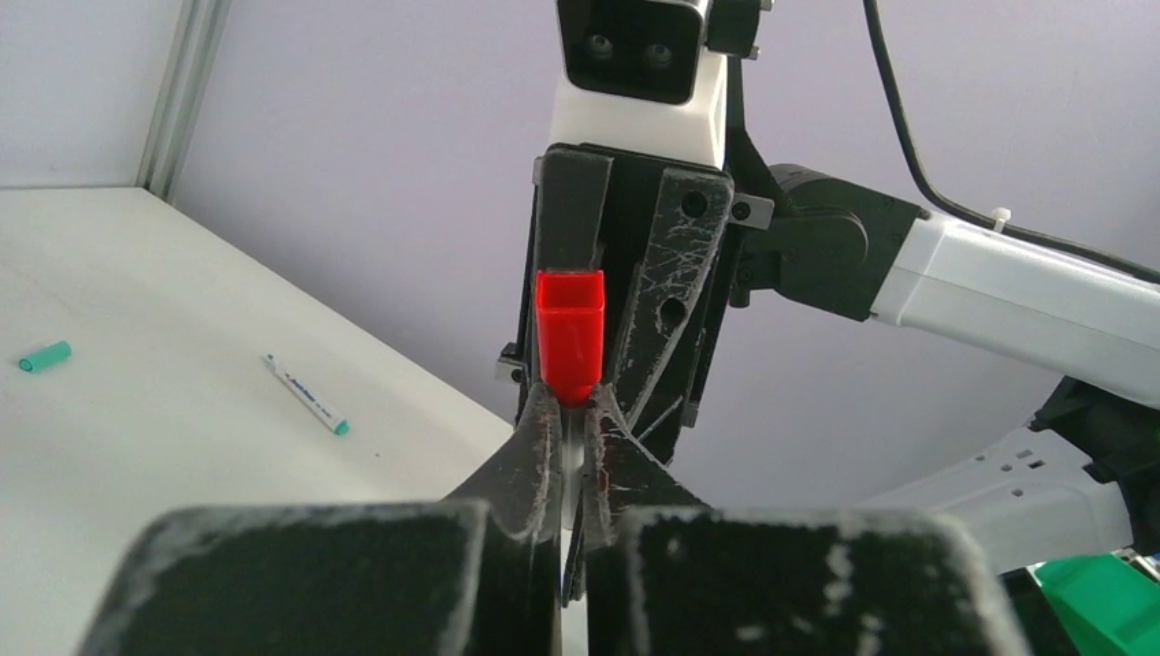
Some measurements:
Of the two, the teal cap at pixel 44,357 and the red cap at pixel 569,335, the farther is the teal cap.
A string stretched from the red cap at pixel 569,335 to the teal cap at pixel 44,357 would measure 49 cm.
